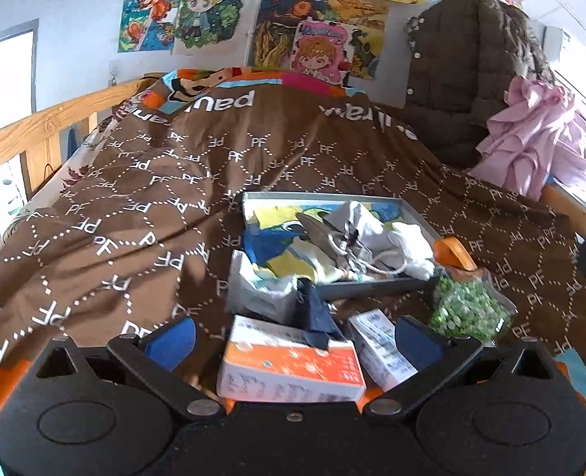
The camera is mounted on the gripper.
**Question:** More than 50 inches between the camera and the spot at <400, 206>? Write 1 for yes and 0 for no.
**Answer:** 0

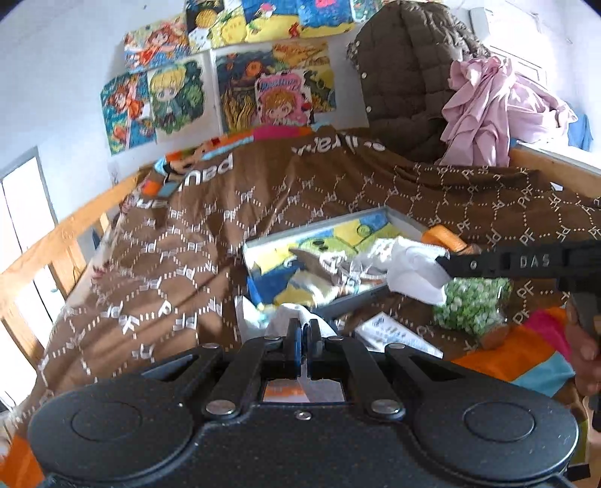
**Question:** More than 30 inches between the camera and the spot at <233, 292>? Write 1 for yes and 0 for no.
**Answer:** 0

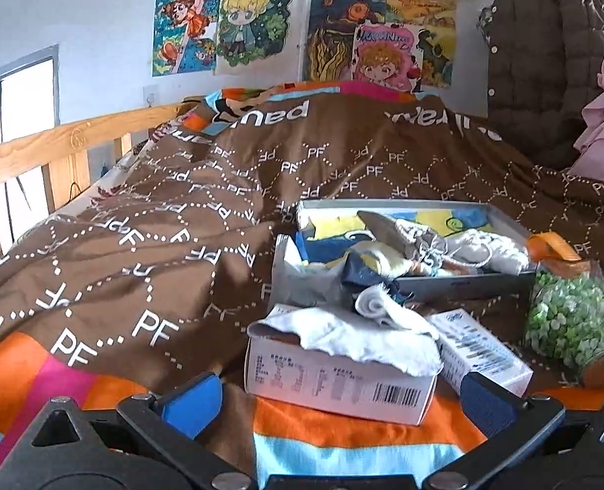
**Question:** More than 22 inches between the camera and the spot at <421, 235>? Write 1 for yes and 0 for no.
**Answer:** 0

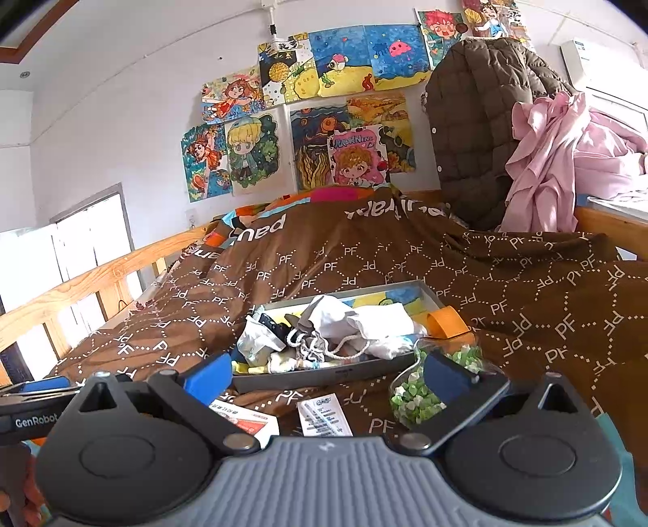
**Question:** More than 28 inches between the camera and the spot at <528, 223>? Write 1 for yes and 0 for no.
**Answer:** 0

